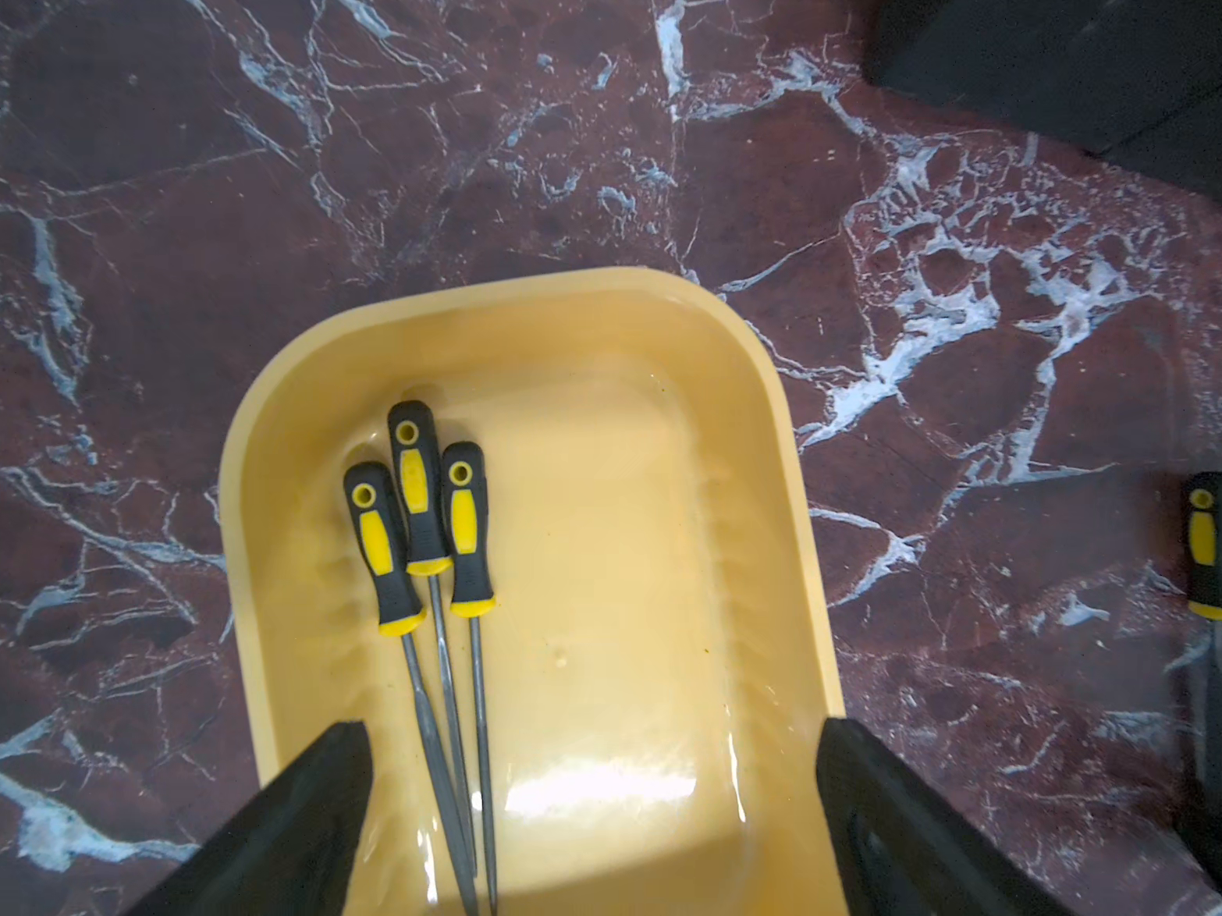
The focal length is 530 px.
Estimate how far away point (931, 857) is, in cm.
6.5
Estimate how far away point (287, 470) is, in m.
0.168
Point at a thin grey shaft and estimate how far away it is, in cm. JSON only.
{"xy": [435, 592], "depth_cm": 20.1}
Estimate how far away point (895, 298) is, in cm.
23.7
